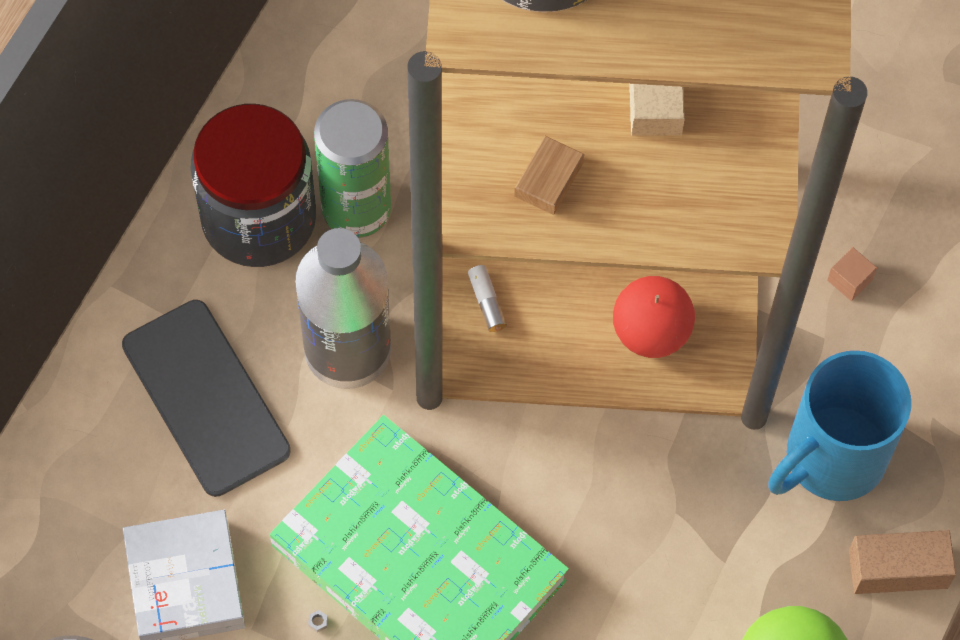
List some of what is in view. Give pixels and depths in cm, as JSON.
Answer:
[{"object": "phone", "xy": [206, 398], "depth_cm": 201.1}, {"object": "mug", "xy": [849, 415], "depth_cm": 201.6}]

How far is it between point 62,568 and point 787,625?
20.52 inches

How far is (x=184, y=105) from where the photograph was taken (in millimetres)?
2306

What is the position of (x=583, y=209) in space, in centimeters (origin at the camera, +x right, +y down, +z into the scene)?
(6.8, -7.3, 179.3)

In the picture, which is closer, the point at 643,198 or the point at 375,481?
the point at 643,198

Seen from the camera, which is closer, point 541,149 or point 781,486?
point 541,149

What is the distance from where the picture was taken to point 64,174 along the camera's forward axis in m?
2.102

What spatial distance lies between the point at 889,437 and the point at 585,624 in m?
0.257

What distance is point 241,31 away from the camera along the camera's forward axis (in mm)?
2363

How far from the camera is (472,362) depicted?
202.6cm

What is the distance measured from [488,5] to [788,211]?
0.326 meters

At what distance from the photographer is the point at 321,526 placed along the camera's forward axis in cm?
195.1

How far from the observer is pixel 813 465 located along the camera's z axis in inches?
76.84

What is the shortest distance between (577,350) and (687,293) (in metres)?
0.096

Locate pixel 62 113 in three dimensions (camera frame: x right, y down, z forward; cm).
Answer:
(-31.2, -15.4, 203.9)

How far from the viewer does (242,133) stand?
6.492 feet

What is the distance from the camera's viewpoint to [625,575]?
6.465ft

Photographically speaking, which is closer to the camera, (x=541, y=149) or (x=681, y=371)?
(x=541, y=149)
